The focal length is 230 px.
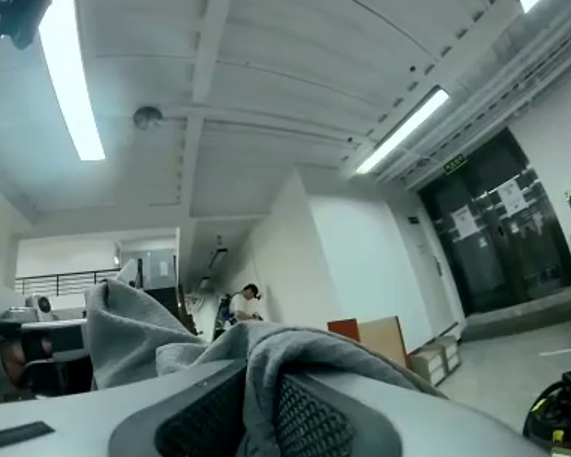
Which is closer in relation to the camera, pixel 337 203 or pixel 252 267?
pixel 337 203

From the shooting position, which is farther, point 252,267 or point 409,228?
point 252,267

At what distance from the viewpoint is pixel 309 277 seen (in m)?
2.67

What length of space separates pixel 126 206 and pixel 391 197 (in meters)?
3.94

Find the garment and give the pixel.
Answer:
(261, 388)

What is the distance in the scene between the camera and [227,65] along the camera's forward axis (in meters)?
1.48

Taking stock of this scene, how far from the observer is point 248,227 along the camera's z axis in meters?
4.23

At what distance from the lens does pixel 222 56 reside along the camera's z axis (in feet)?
4.59

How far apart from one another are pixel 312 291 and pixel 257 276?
69.62 inches

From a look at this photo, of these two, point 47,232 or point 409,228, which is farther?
point 409,228

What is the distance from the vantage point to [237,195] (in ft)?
10.41

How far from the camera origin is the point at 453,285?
3421mm

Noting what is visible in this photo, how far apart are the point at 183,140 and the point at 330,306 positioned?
2273 millimetres

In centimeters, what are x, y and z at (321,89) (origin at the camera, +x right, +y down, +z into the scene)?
(34.6, -126.3, 191.0)

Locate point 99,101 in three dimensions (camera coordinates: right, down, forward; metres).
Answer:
(-1.400, -1.039, 1.303)

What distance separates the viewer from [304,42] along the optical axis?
146.9 centimetres

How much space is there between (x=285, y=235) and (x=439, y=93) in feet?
7.79

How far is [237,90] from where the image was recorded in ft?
5.62
